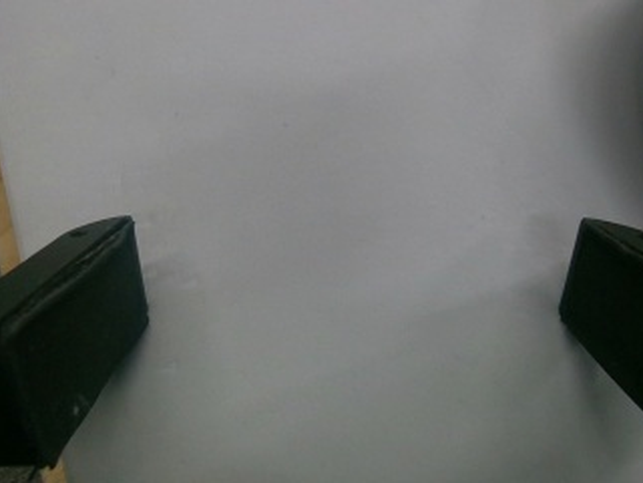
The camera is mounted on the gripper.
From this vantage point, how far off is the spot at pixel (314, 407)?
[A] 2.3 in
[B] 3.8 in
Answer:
[B] 3.8 in
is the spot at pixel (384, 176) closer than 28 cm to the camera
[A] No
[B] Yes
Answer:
[B] Yes
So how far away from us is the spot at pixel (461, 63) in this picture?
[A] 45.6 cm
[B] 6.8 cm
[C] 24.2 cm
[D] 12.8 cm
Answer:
[D] 12.8 cm
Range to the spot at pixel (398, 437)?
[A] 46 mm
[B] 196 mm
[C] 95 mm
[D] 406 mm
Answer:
[C] 95 mm
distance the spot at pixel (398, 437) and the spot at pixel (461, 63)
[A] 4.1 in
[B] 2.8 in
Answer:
[A] 4.1 in
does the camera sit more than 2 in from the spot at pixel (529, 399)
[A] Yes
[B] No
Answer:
[A] Yes
